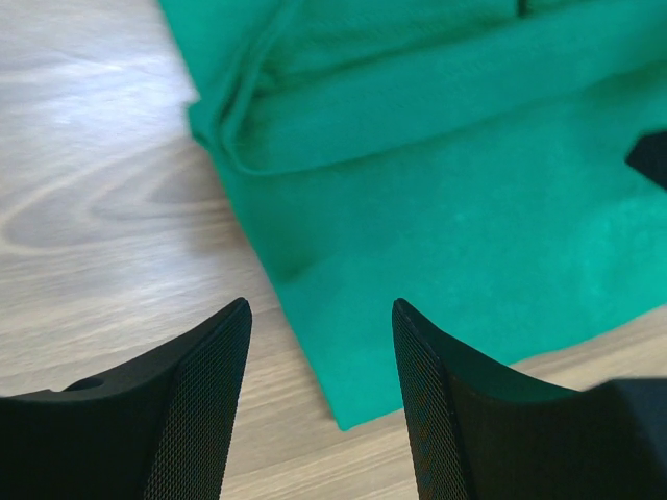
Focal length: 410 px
I need to know if the surface at (67, 65) is closer than 2 inches to the camera.
[A] Yes [B] No
[B]
Which is at less depth: the surface at (66, 74) or the surface at (473, 288)?
[A] the surface at (66, 74) [B] the surface at (473, 288)
[A]
From the camera, how far is the surface at (378, 297)?
[A] 7.7 inches [B] 11.0 inches [C] 5.4 inches
[A]
Is the surface at (367, 435) farther from the camera than the surface at (316, 296), or is it the other way around?
[A] the surface at (316, 296) [B] the surface at (367, 435)
[B]
Now find how far the surface at (473, 288) is from the surface at (316, 296).
[A] 1.5 inches [B] 3.1 inches
[B]
What distance separates the surface at (612, 136) from the camera?
[A] 1.8 inches [B] 0.9 inches [C] 7.3 inches [D] 3.6 inches
[C]
